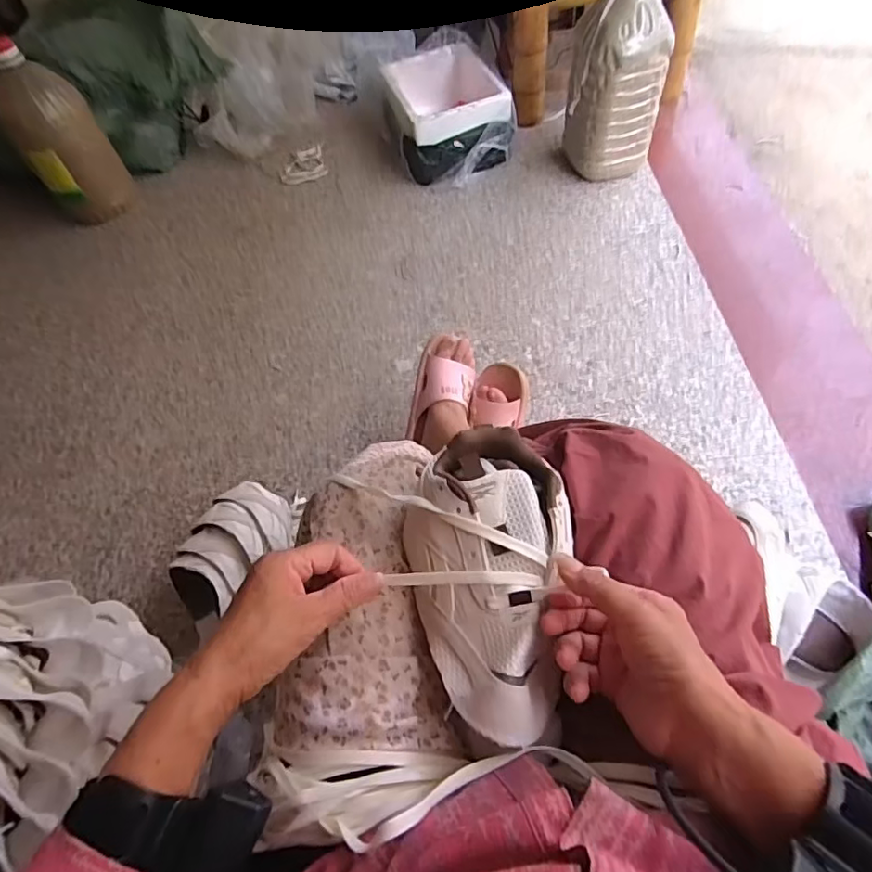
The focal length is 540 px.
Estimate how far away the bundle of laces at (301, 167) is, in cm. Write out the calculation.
Edge pixels: (280, 178), (326, 166)
Physical size ≈ 13.1 cm
Apparent size = sqrt((326 - 280)^2 + (178 - 166)^2) = 48 px
Depth = focal length * physical size / apparent size = 540 * 13.1 / 48 = 147.4 cm
